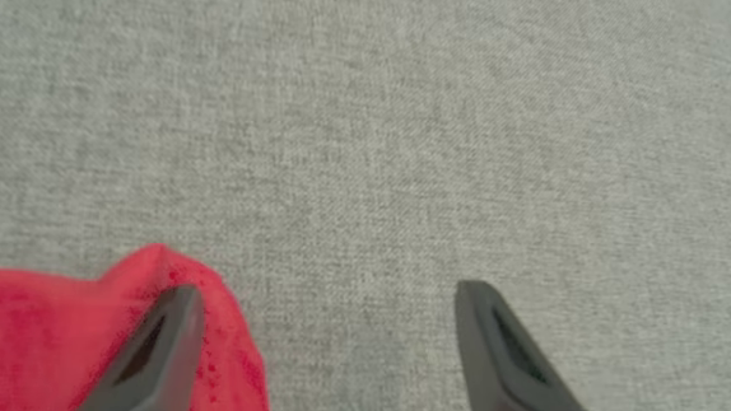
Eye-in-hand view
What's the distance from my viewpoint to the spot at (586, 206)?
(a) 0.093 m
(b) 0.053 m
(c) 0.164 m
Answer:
c
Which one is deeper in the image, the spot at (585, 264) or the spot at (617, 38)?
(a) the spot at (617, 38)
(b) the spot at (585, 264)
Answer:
a
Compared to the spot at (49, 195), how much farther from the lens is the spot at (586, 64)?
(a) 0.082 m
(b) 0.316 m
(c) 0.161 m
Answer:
a
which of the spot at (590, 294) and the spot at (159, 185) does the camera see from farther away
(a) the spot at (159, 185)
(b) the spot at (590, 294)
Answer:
b
